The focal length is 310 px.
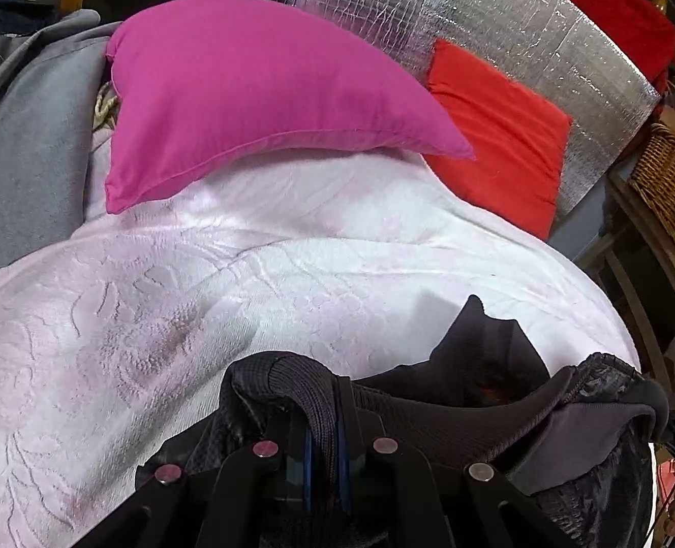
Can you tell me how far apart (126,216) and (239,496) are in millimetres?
316

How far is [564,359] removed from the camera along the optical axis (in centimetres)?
34.4

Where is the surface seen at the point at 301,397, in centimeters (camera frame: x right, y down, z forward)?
(-1.2, 4.3, 10.3)

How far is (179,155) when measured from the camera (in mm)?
185

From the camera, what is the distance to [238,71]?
175mm

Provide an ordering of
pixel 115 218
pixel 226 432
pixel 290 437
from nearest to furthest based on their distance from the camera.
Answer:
pixel 290 437 → pixel 226 432 → pixel 115 218

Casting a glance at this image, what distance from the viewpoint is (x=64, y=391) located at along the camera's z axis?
0.473 ft

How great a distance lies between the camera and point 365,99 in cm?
23.6

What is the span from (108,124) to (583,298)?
826 mm

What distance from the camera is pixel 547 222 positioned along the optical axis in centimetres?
62.0

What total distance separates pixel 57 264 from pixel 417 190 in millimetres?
420

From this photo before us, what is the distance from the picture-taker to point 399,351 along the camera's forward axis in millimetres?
266

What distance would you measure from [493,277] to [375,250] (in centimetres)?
18.2

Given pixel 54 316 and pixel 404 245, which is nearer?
pixel 54 316

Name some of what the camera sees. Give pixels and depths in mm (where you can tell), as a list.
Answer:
- magenta pillow [242, 95]: 182 mm
- red cushion [501, 126]: 554 mm
- silver foil-quilted headboard panel [496, 24]
- pale pink embossed bedspread [165, 324]: 210 mm
- dark charcoal quilted jacket [587, 415]

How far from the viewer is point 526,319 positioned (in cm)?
36.4

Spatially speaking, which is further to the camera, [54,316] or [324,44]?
[324,44]

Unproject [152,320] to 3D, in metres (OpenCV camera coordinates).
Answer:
(-0.142, 0.033, 0.209)
